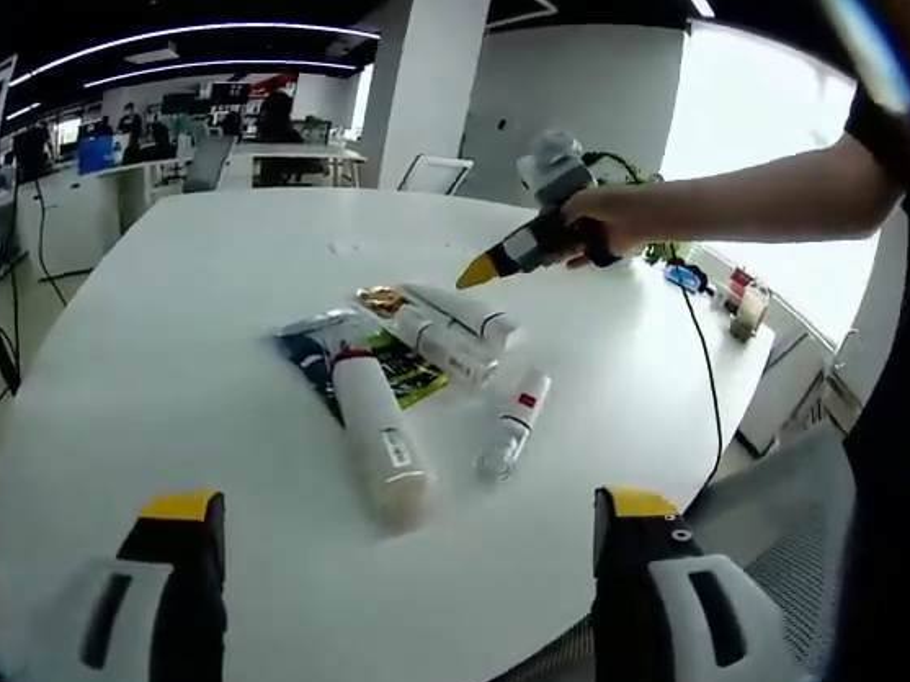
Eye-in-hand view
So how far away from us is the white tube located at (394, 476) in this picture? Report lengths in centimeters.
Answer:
19.6cm
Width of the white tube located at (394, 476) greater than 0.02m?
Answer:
Yes
